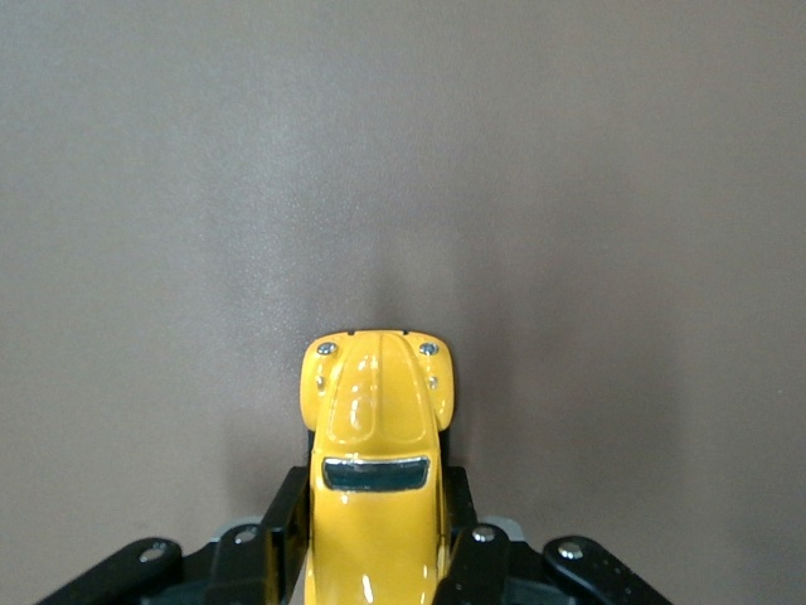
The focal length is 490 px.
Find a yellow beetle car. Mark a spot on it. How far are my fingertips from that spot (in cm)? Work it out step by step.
Where the fingertips would meet: pixel (376, 492), depth ~ 16.4 cm
Yellow beetle car: pixel (375, 390), depth ~ 13.5 cm
Ahead = object depth - fingertip depth = 13.5 - 16.4 = -2.9 cm
Right of the fingertips ~ 0.2 cm
Down from the fingertips ~ -4.0 cm
Straight-line distance = sqrt(ahead**2 + right**2 + down**2) = sqrt((-2.9)**2 + 0.2**2 + (-4.0)**2) = 4.9 cm
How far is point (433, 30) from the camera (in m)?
0.157
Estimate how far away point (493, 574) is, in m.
0.098
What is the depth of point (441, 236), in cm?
16.0
